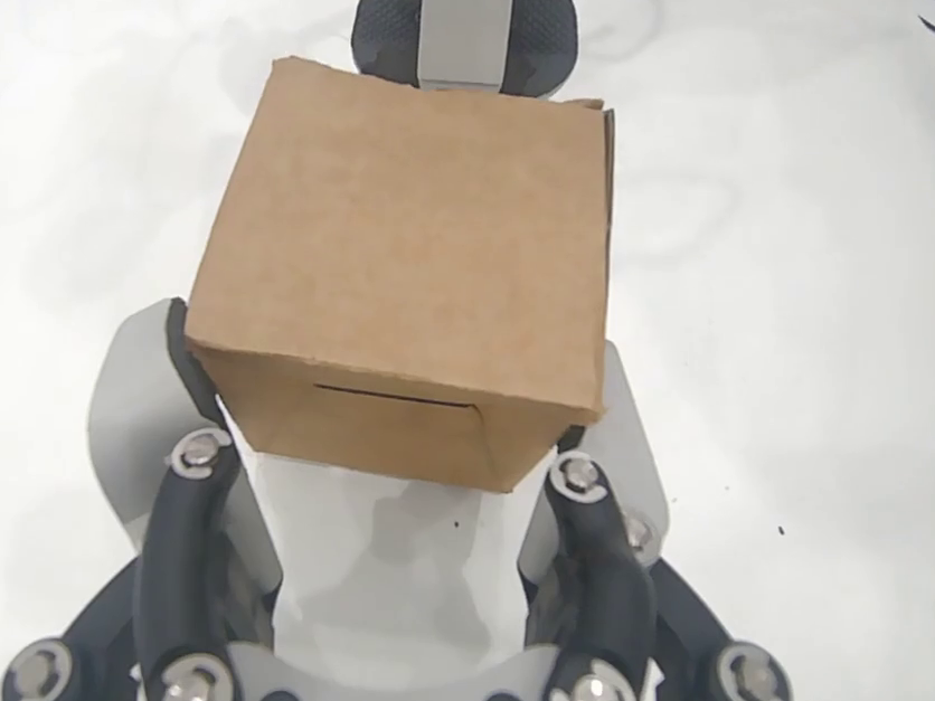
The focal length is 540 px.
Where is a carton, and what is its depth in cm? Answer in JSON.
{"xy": [406, 270], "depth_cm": 9.8}
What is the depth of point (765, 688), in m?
0.066
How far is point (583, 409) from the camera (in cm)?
8.9
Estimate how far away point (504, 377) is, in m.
0.089
